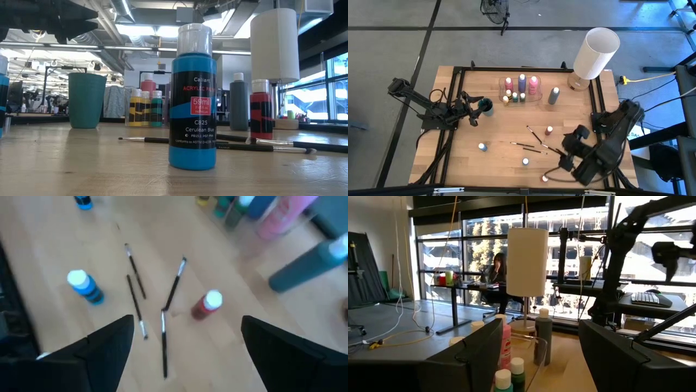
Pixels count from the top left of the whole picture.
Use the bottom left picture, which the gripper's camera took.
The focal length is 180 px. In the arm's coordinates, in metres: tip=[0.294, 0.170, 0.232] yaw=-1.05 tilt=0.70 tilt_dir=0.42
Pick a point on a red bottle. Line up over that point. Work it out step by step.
Red bottle: pixel (206, 305)
Spot straight below the gripper: (168, 345)
Gap right in the picture ≈ 0.056 m
Gap up in the picture ≈ 0.058 m
Picture right, in the arm's axes = (cos(yaw), sin(yaw)) = (cos(-1.05), sin(-1.05)) = (0.498, -0.867)
Picture up, in the arm's axes = (-sin(yaw), cos(yaw)) = (0.867, 0.498)
Move = gap right · picture right + gap up · picture up = 0.056 · (0.498, -0.867) + 0.058 · (0.867, 0.498) = (0.078, -0.020) m
Goal = tip + move = (0.294, 0.170) + (0.078, -0.020) = (0.372, 0.150) m
Distance to move = √(0.078² + (-0.020)²) = 0.081 m
Lined up before the move (within 0.02 m)? 0.081 ≥ 0.02, so no
